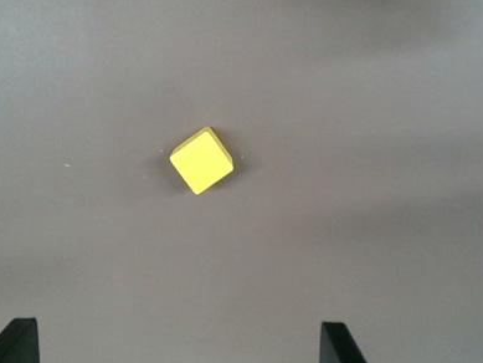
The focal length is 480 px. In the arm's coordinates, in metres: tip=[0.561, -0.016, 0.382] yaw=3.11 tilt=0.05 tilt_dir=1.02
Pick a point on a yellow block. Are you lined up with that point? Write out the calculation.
Yellow block: at (203, 162)
Going straight down, the gripper lands at: (209, 165)
Offset right in the picture ≈ -0.007 m
Offset up in the picture ≈ 0.004 m
Picture right, in the arm's axes = (cos(yaw), sin(yaw)) = (cos(3.11), sin(3.11)) = (-1.000, 0.032)
Picture up, in the arm's axes = (-sin(yaw), cos(yaw)) = (-0.032, -1.000)
Move = offset right × picture right + offset up × picture up = -0.007 × (-1.000, 0.032) + 0.004 × (-0.032, -1.000) = (0.007, -0.004) m
Goal = tip + move = (0.561, -0.016) + (0.007, -0.004) = (0.568, -0.020) m
Distance to move = √(0.007² + (-0.004)²) = 0.008 m
Lined up (within 0.02 m)? 0.008 < 0.02, so yes
